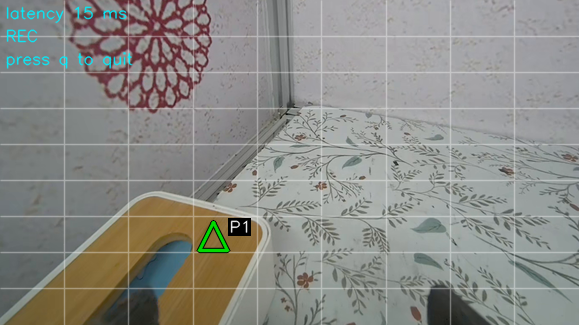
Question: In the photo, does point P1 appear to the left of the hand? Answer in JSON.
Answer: {"result": true}

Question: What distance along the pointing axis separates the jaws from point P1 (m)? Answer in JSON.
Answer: {"result_m": 0.089}

